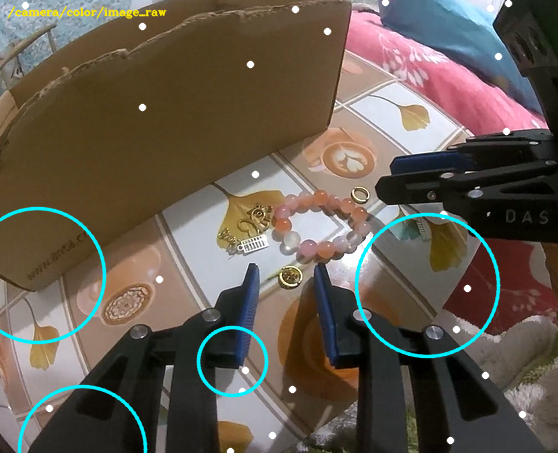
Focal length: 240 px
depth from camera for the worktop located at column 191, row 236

14.1 centimetres

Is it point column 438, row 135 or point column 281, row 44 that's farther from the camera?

point column 438, row 135

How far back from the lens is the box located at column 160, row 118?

10.1 centimetres

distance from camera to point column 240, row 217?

14.8 centimetres

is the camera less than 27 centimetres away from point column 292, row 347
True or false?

true

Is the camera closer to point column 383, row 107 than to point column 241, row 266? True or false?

false

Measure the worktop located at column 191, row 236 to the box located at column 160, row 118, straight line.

7.2 centimetres

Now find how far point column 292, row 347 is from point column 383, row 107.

22.8 centimetres

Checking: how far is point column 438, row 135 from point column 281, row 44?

18.0 centimetres

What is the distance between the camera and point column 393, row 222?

14.8 centimetres

